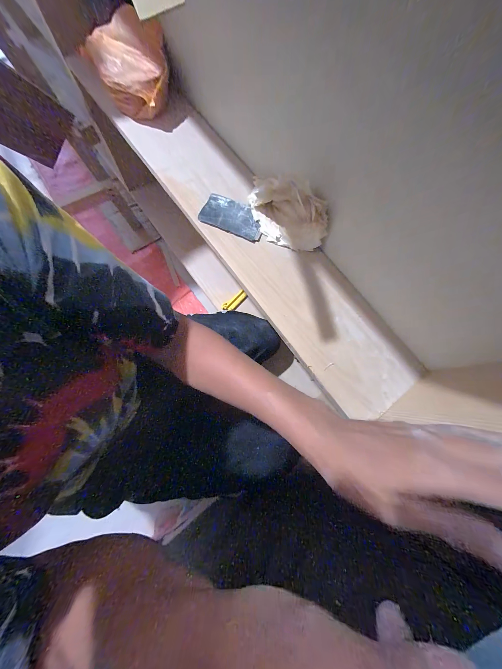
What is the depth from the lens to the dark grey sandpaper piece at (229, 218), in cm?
40.3
